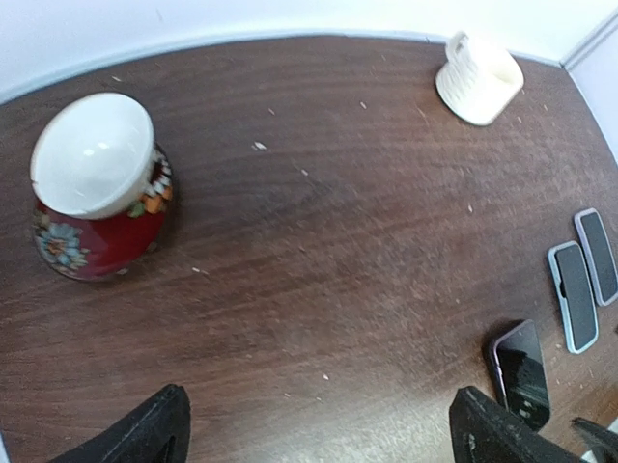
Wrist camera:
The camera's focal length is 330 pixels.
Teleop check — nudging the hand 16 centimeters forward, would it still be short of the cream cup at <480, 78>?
yes

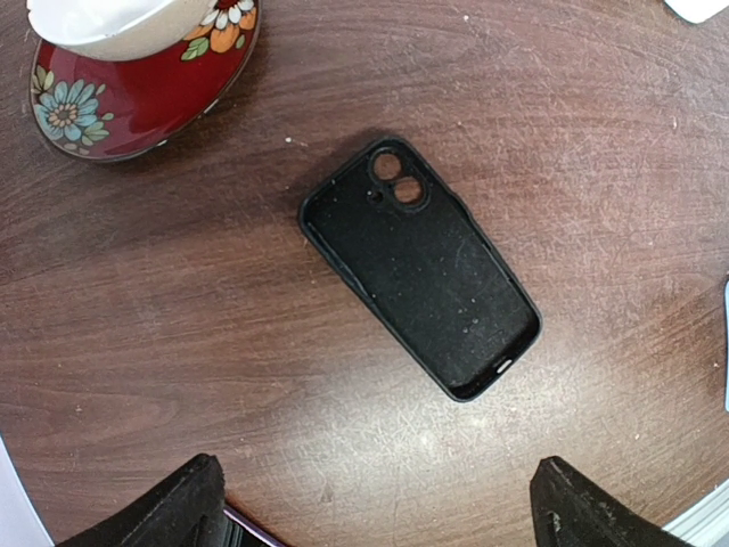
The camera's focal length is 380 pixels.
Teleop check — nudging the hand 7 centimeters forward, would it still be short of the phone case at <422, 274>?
yes

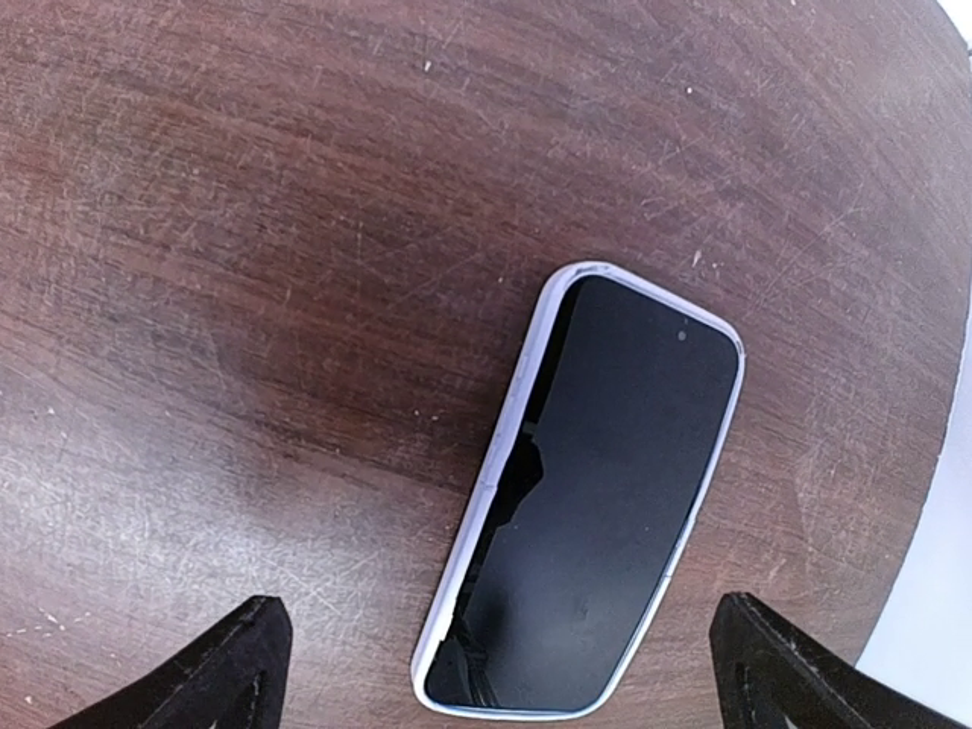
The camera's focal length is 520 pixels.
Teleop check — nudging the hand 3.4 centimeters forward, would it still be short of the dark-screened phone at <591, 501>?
yes

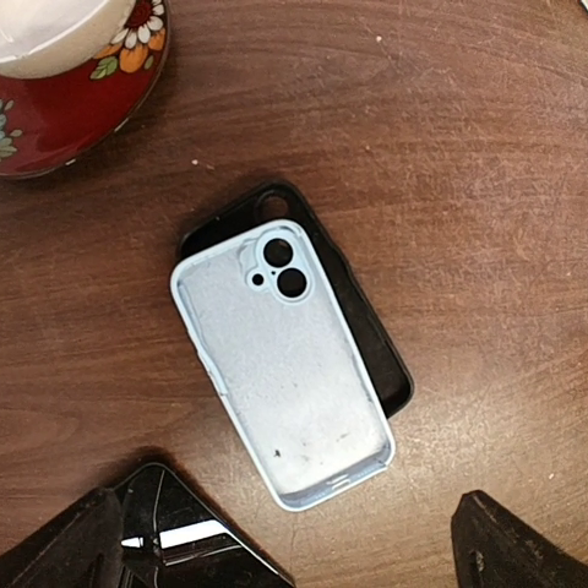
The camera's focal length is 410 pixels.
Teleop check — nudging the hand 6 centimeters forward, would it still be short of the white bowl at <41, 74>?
yes

